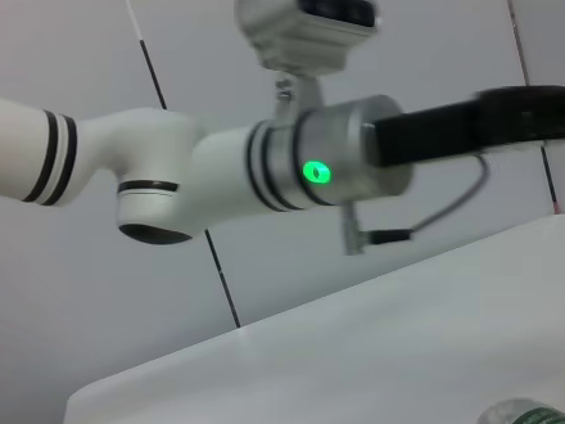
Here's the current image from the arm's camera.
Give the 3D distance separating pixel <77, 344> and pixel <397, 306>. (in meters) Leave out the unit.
0.355
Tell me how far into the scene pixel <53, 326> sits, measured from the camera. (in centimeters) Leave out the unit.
86.3
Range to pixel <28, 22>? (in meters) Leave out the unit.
0.797
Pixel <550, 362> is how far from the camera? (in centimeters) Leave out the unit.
58.0
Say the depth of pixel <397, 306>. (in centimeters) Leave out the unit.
79.0
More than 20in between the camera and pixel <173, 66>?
yes
